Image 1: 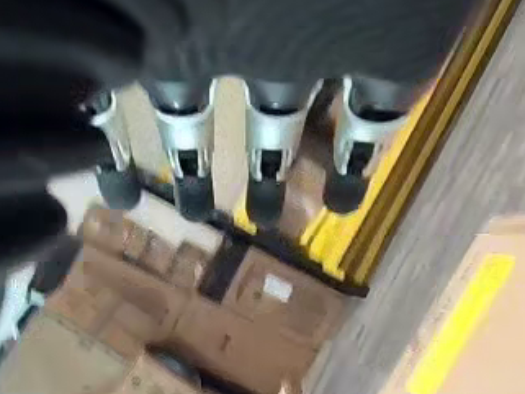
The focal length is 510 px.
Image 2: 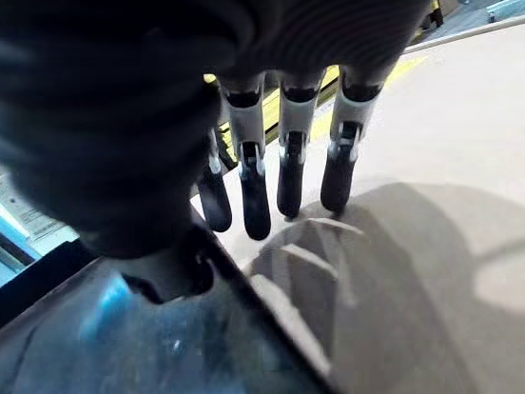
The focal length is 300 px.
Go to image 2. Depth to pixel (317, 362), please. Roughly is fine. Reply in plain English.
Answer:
0.07 metres.
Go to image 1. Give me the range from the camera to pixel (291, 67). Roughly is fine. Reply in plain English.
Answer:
The camera is 0.10 metres from pixel (291, 67).
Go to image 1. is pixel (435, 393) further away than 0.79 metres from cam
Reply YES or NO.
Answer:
NO
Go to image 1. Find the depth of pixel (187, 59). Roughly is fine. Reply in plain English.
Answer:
That's 0.09 metres.
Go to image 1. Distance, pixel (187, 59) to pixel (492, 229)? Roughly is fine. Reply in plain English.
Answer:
Somewhere around 0.37 metres.
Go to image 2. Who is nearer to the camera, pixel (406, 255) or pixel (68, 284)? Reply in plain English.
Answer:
It's pixel (406, 255).
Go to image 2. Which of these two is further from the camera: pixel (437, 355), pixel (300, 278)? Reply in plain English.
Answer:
My answer is pixel (300, 278).
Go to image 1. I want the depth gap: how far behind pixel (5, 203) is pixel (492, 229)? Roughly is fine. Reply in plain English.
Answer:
Just about 0.33 metres.
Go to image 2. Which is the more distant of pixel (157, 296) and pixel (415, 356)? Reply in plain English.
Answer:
Probably pixel (157, 296).
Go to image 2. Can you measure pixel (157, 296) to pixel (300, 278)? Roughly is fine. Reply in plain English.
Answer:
About 0.05 metres apart.
